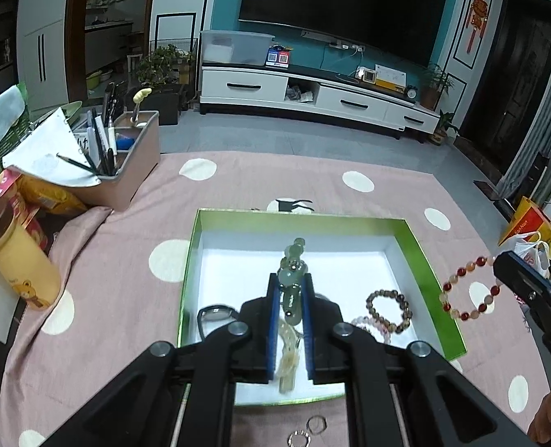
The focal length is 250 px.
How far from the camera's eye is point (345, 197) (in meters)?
0.46

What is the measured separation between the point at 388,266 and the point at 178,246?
0.30m

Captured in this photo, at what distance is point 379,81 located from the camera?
5.832 ft

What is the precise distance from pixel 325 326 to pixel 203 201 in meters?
0.34

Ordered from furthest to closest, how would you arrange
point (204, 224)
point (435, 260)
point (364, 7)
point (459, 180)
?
point (459, 180) > point (364, 7) > point (435, 260) > point (204, 224)

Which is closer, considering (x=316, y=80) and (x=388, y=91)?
(x=316, y=80)

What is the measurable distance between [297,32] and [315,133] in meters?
0.85

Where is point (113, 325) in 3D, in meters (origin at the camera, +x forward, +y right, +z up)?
(0.225, -0.185, -0.117)

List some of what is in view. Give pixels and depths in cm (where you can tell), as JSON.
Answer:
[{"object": "brown bead bracelet", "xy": [389, 309]}, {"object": "open green box", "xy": [417, 267], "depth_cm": 28.3}, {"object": "black watch", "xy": [215, 313], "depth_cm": 24.0}, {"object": "pale green jade bracelet", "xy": [292, 268]}, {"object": "yellow bottle", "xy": [19, 268]}]

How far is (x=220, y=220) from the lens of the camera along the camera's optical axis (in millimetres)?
287

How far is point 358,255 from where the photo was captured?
35.4 centimetres

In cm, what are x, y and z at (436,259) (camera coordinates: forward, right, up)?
(37.2, 28.1, -6.5)

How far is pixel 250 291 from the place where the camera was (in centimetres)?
29.1

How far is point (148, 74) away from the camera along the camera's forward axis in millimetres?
1398

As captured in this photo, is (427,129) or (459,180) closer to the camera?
(459,180)

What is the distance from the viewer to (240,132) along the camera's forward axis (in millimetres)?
1528

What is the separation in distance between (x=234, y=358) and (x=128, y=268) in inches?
10.85

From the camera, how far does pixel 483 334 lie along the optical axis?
26.6 cm
